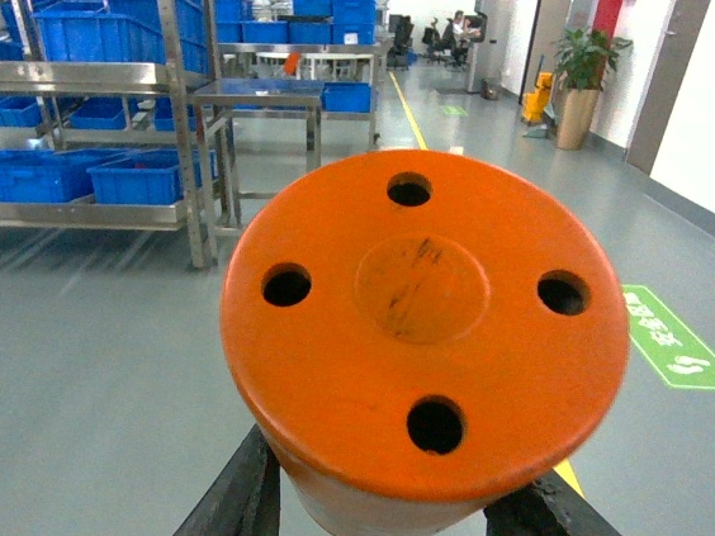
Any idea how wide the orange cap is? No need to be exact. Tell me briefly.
Somewhere near 0.05 metres.
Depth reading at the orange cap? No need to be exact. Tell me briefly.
Close to 0.07 metres.
